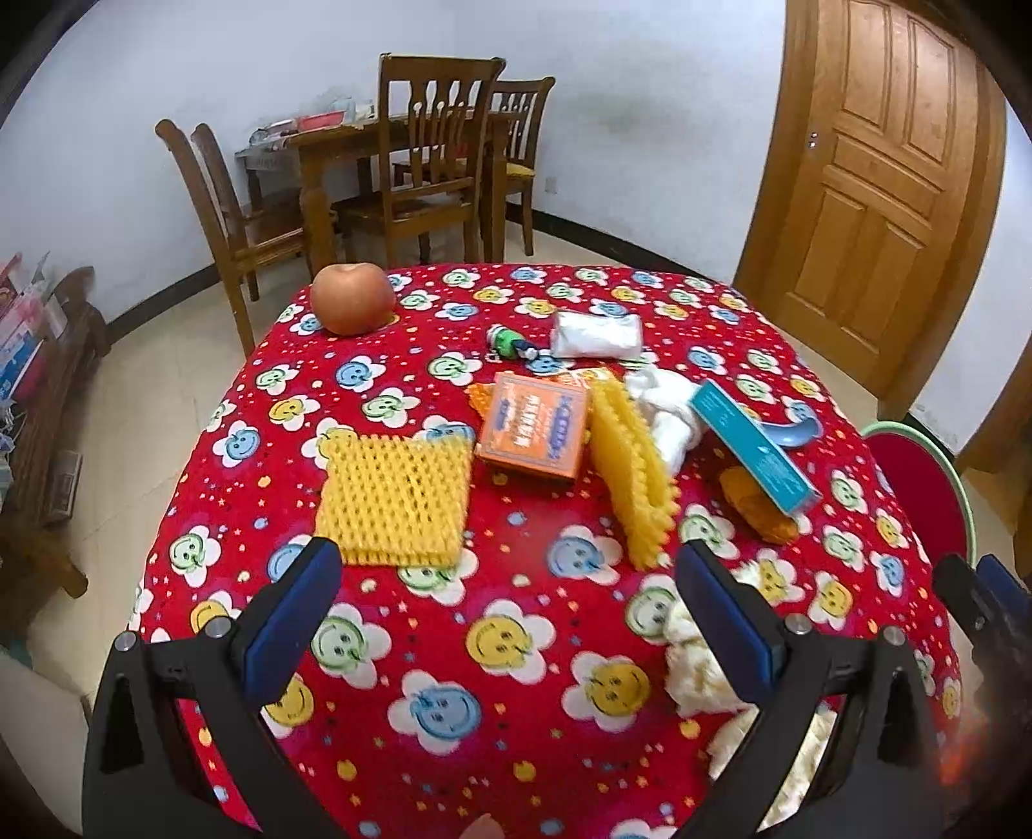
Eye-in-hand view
1. please estimate depth for the dining table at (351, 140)
Use centimeters. Number only.
81.5
2. Identify the one closer to the camera: the crumpled white wad or the orange box at (536, 426).
crumpled white wad
3. i wonder if the orange box at (536, 426) is wider than 9cm
Reply YES or NO.
NO
4. Please tell me whether the apple or the teal-and-white box at (752, 446) is farther from the camera.
apple
5. Which one's further back, the red smiley-flower cloth or the white packet?
white packet
